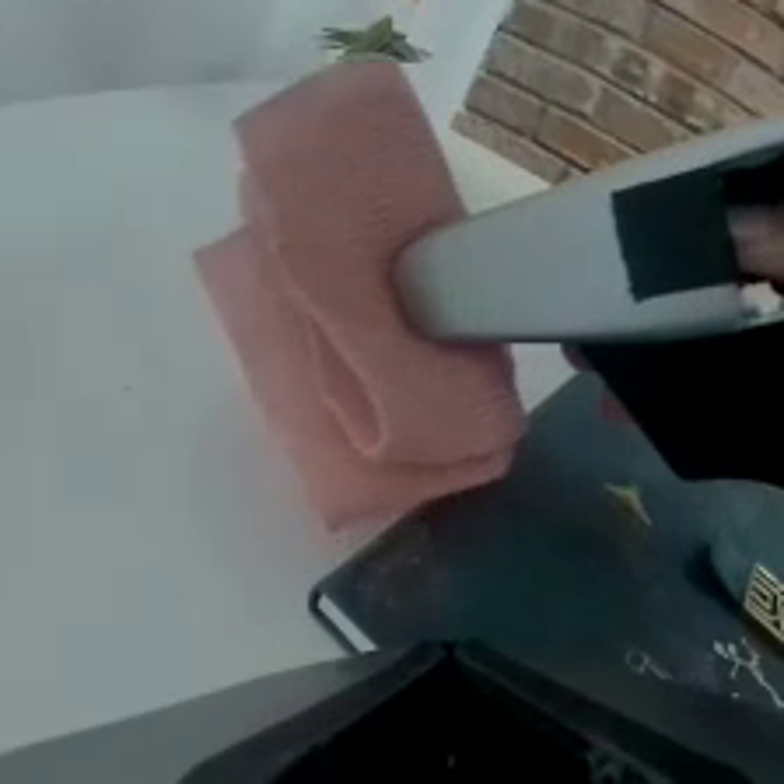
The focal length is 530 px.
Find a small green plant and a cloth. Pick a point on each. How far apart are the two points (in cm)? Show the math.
Small green plant: pixel (372, 40), depth ~ 37.6 cm
Cloth: pixel (383, 414), depth ~ 12.5 cm
Difference in the image plane ~ 28.8 cm
Depth difference = 37.6 - 12.5 = 25.1 cm
Total distance = sqrt(difference in the image plane**2 + depth difference**2) = sqrt(28.8**2 + 25.1**2) = 38.2 cm
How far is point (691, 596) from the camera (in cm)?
14.7
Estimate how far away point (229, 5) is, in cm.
39.5
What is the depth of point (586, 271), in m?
0.092
